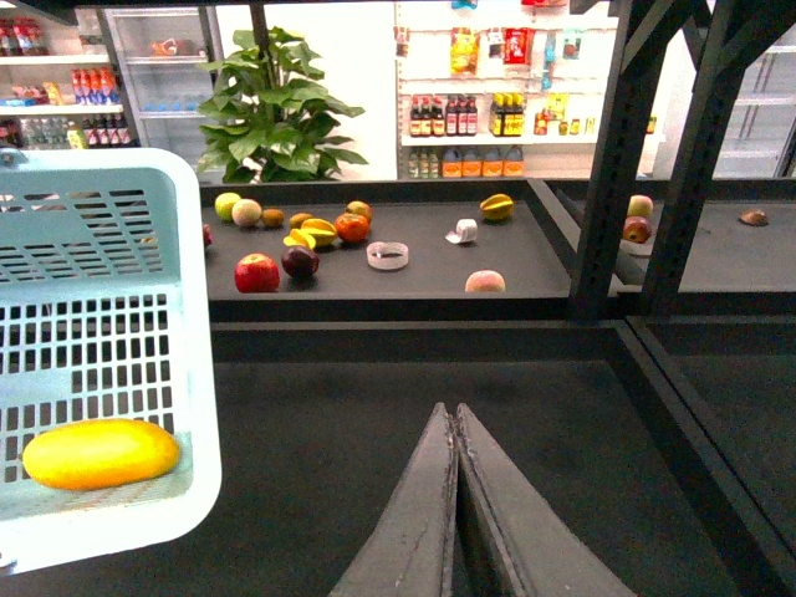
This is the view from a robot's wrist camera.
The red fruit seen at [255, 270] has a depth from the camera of 102.7cm.
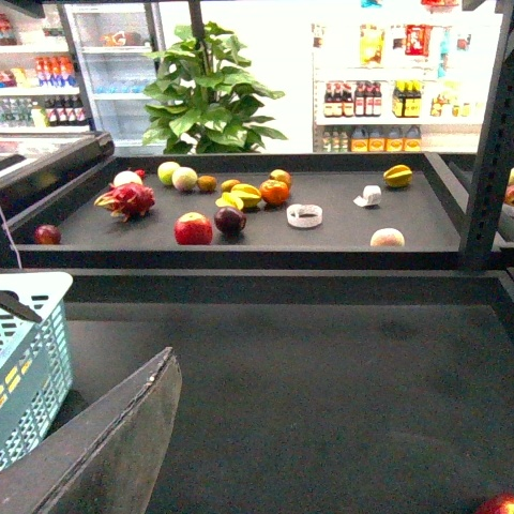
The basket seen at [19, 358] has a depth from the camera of 50.2cm.
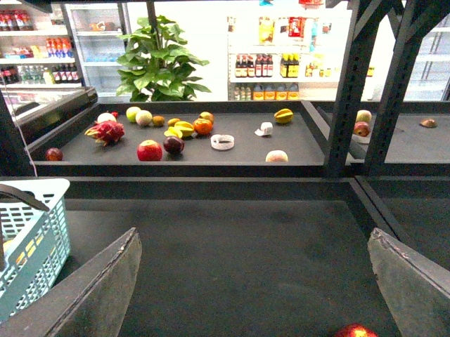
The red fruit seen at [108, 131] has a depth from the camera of 126.5cm.
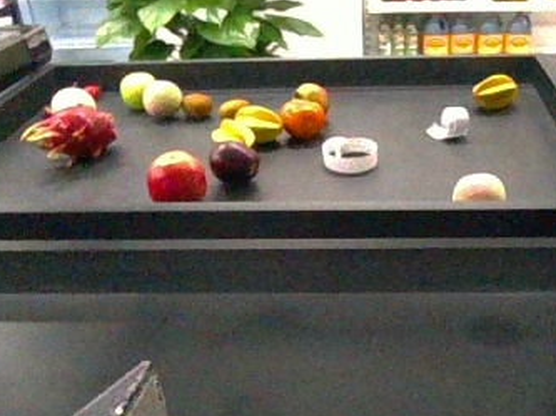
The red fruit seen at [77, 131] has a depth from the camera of 126.2cm.
